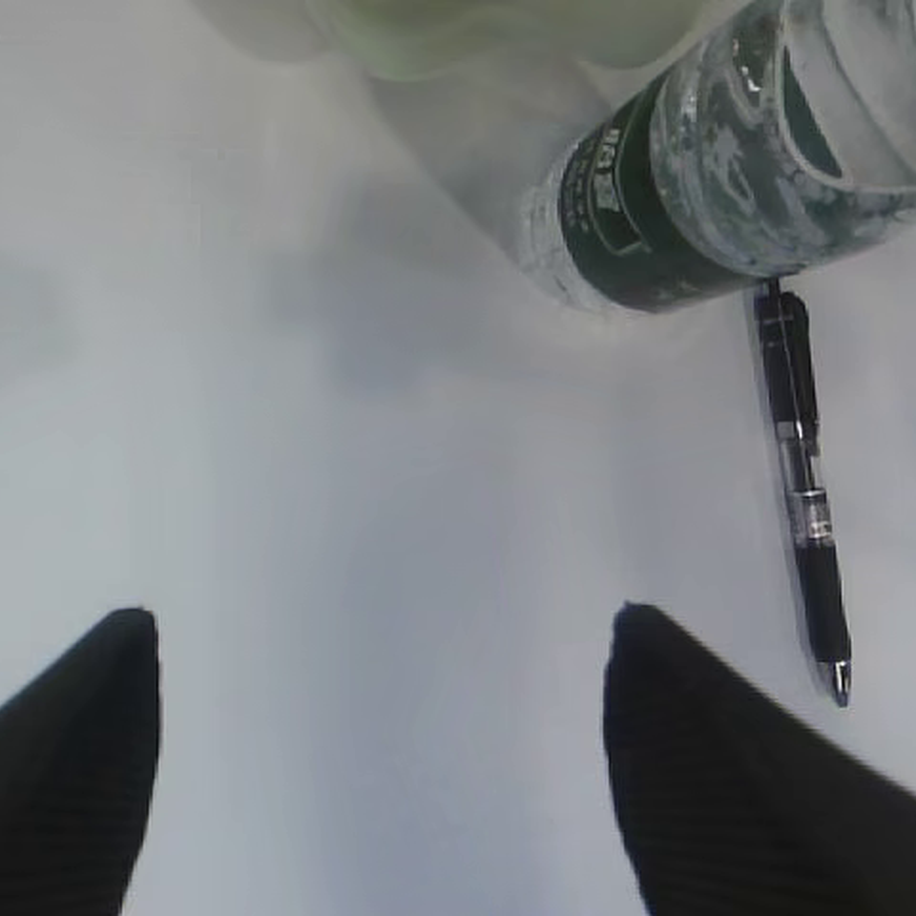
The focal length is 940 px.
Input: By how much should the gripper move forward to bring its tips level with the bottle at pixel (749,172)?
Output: 3.5 in
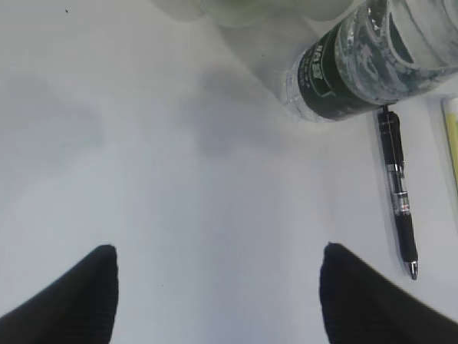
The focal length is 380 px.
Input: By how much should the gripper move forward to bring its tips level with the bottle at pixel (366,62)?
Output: 3.8 in
